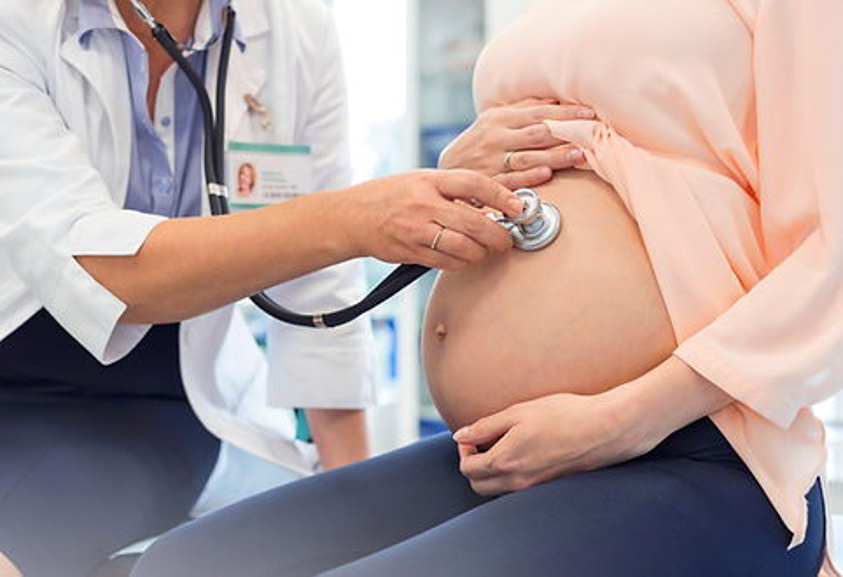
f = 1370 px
Q: Width across the id badge, please.
(A) 0.6 feet
(B) 0.3 feet
(C) 0.2 feet
A: (B) 0.3 feet
Q: How far does the id badge near [266, 173] sit from the stethoscope chest piece near [532, 222]?
(A) 1.4 feet
(B) 3.0 feet
(C) 6.2 feet
(D) 12.7 feet
A: (A) 1.4 feet
Q: the id badge vs the stethoscope chest piece, which is further away
(A) the id badge
(B) the stethoscope chest piece
A: (A) the id badge
